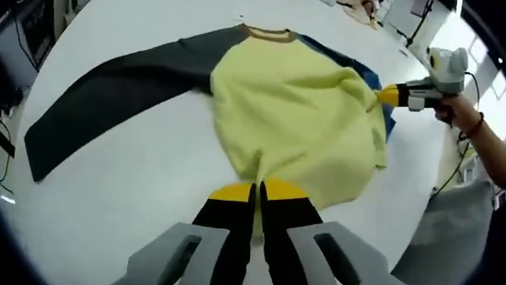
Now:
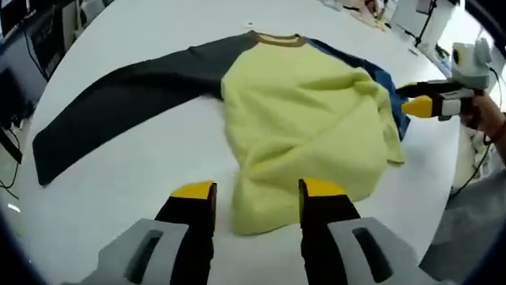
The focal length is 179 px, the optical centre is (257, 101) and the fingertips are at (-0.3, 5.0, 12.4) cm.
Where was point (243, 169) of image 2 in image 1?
[234, 167]
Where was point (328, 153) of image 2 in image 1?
[316, 155]
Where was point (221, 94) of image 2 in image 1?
[211, 88]
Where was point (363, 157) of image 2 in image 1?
[349, 159]
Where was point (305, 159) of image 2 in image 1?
[292, 159]
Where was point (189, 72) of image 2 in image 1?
[178, 66]
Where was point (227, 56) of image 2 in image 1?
[217, 49]
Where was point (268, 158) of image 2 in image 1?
[256, 155]
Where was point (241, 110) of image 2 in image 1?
[229, 104]
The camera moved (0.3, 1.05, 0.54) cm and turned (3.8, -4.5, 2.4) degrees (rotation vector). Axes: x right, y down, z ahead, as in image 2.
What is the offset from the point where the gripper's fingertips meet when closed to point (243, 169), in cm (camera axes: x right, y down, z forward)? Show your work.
Match in image 1: (234, 167)
Lens distortion: too large to triangulate
Depth by eye: about 14.4 cm
Right of the camera: about -1.1 cm
Down from the camera: about 5.8 cm
Offset = (right, down, depth) - fingertips = (-1.1, 5.8, 14.4) - (-0.3, 5.0, 12.4) = (-0.8, 0.8, 2.0) cm
Between the fingers? no
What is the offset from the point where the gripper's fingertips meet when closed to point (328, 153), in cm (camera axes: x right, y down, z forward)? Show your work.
Match in image 1: (316, 155)
Lens distortion: too large to triangulate
Depth by eye: about 15.3 cm
Right of the camera: about 6.7 cm
Down from the camera: about 4.9 cm
Offset = (right, down, depth) - fingertips = (6.7, 4.9, 15.3) - (-0.3, 5.0, 12.4) = (7.0, -0.1, 2.9) cm
Between the fingers? no
